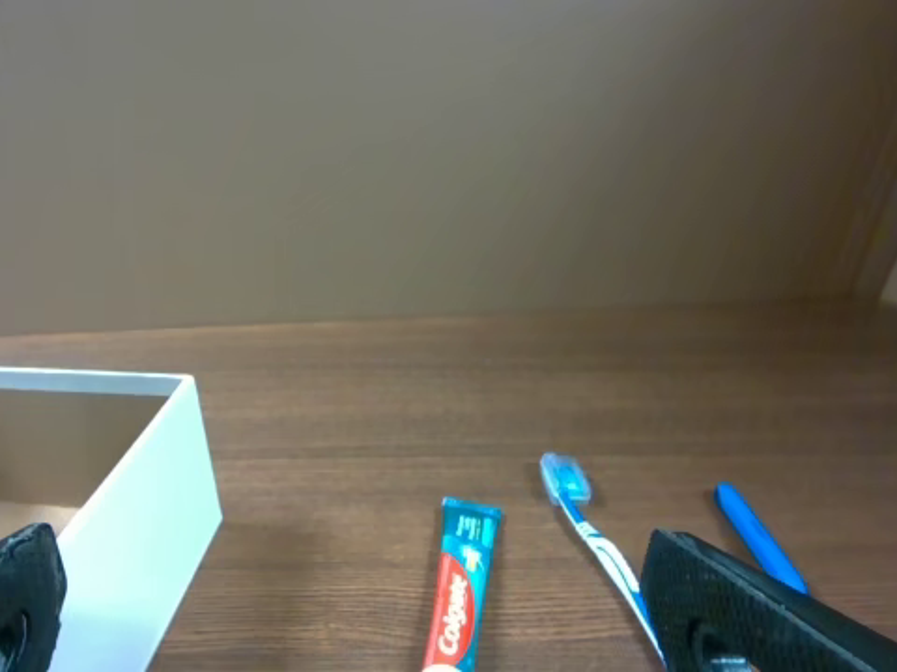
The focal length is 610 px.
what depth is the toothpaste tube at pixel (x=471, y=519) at Roughly 34.8 cm.
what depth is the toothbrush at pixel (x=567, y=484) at Roughly 37.2 cm.
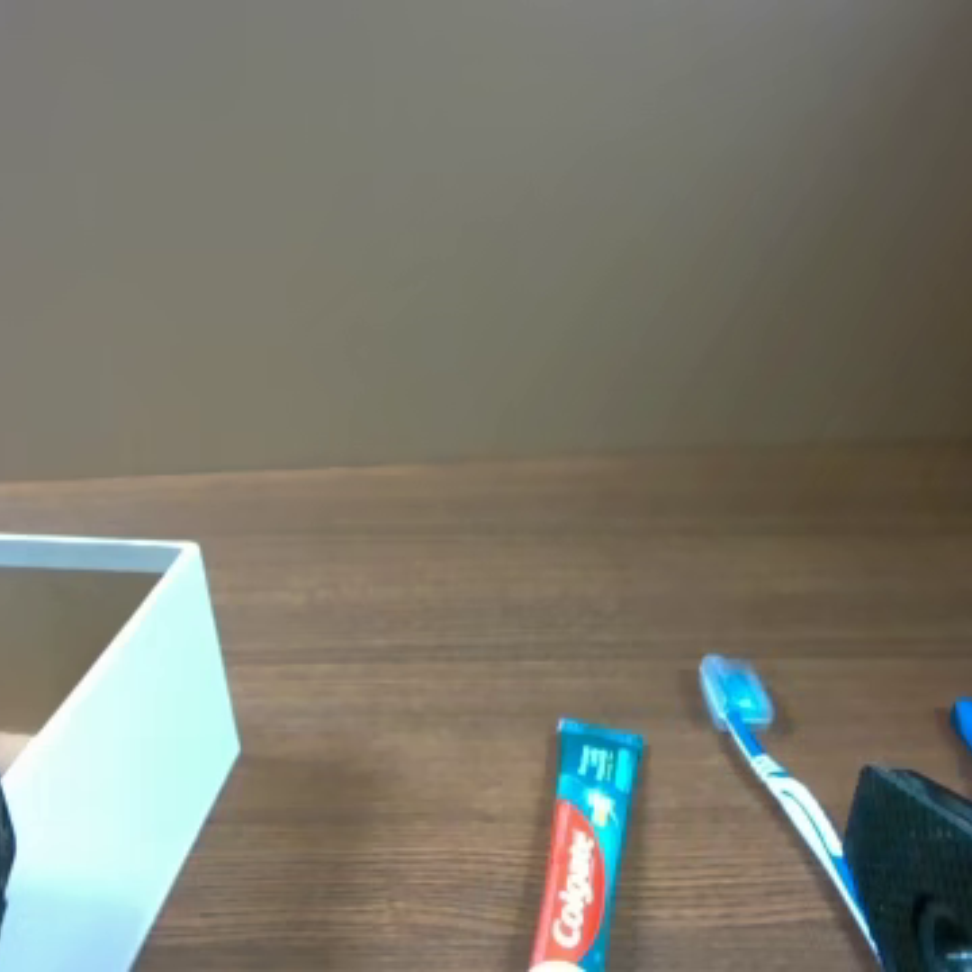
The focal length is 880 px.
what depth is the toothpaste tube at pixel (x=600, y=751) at Roughly 34.8 cm.
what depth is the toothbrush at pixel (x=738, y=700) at Roughly 37.2 cm.
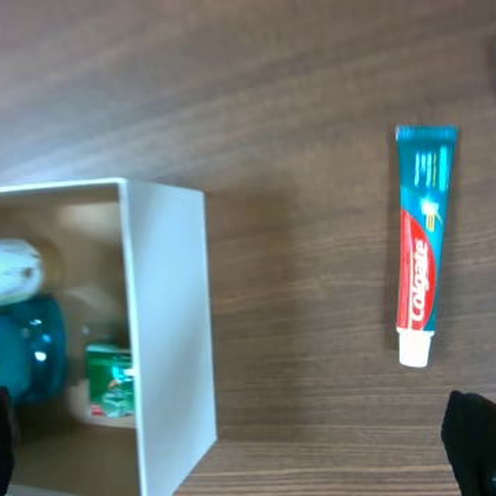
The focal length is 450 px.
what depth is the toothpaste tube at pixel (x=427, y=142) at Roughly 27.0 cm.
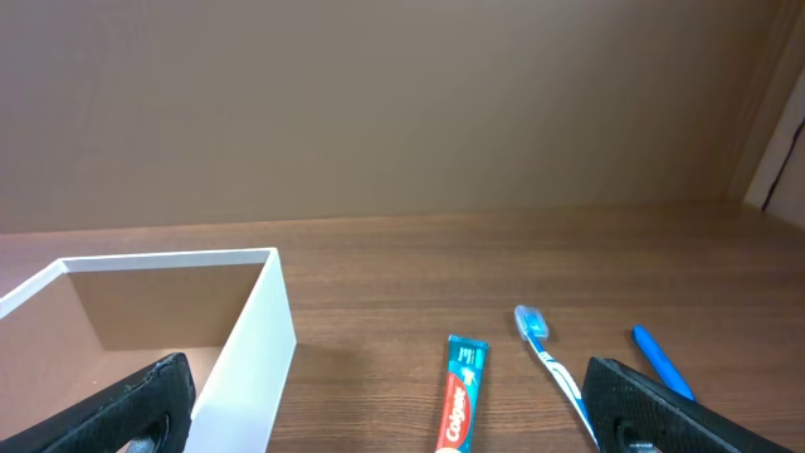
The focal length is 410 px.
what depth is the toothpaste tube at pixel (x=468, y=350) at Roughly 34.7 cm.
